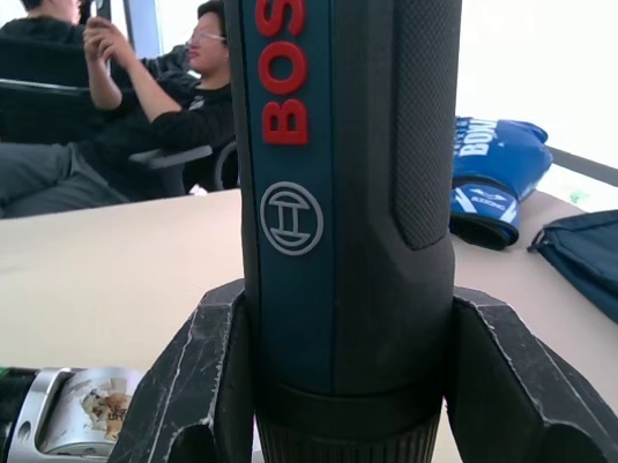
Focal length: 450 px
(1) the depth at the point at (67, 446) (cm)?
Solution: 19.3 centimeters
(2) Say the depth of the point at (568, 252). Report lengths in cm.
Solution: 49.8 centimeters
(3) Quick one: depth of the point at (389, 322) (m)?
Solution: 0.071 meters
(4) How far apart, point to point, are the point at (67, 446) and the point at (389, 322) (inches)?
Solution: 7.4 inches
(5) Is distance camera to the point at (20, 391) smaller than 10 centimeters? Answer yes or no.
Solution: no
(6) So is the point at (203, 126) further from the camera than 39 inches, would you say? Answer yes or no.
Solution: yes
